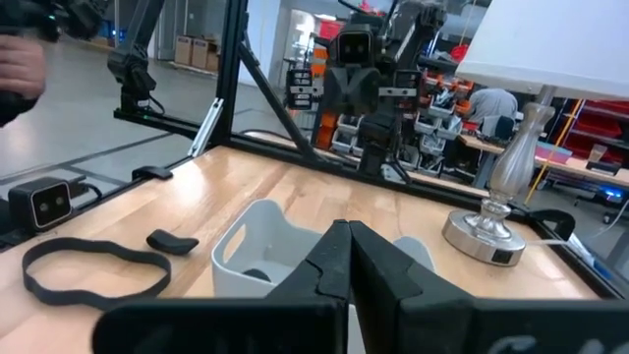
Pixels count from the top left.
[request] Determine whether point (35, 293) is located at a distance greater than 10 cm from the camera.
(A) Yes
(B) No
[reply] (A) Yes
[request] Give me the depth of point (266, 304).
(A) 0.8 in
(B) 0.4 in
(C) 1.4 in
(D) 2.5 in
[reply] (C) 1.4 in
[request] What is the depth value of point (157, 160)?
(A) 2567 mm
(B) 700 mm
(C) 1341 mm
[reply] (A) 2567 mm
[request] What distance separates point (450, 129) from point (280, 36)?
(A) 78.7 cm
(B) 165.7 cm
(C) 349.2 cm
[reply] (C) 349.2 cm
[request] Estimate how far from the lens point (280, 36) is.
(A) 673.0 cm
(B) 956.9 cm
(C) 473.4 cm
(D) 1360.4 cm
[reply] (C) 473.4 cm
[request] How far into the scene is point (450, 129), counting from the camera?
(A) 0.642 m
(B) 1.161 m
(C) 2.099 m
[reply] (C) 2.099 m
